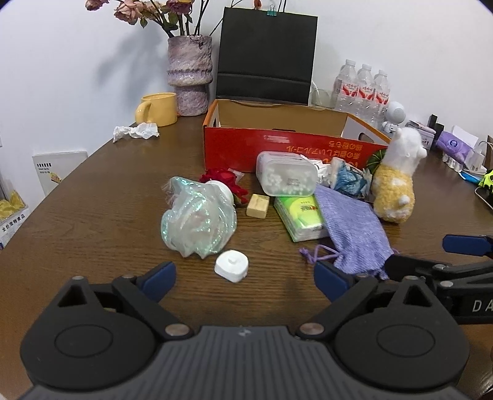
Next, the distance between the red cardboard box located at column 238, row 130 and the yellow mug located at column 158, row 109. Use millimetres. 324 mm
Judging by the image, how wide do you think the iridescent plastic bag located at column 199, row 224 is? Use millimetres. 67 mm
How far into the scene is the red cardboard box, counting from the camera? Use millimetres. 304 mm
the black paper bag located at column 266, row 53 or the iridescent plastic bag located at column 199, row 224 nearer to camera The iridescent plastic bag
